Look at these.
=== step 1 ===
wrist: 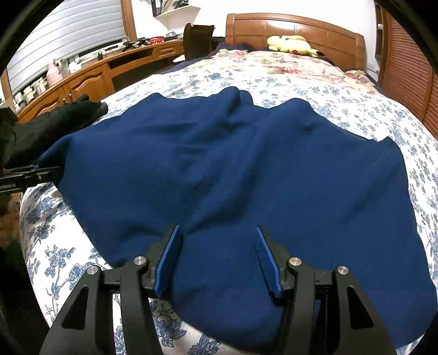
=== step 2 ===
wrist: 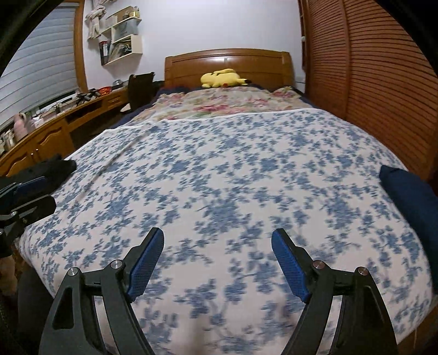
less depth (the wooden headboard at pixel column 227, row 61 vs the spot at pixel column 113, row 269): spot at pixel column 113, row 269
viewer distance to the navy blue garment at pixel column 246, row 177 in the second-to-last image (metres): 0.143
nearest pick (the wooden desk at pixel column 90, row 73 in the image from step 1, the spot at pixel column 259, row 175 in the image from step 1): spot at pixel column 259, row 175 in the image from step 1
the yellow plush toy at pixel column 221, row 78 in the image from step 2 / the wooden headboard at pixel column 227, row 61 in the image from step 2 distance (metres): 0.392
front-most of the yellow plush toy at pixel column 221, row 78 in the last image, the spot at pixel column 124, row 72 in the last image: yellow plush toy at pixel column 221, row 78 in the last image
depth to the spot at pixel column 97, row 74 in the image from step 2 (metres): 1.629
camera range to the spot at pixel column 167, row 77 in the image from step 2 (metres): 1.755
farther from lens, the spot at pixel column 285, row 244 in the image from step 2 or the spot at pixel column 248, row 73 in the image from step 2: spot at pixel column 248, row 73 in the image from step 2
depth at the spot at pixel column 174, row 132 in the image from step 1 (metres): 0.191
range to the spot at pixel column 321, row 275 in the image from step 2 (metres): 0.060
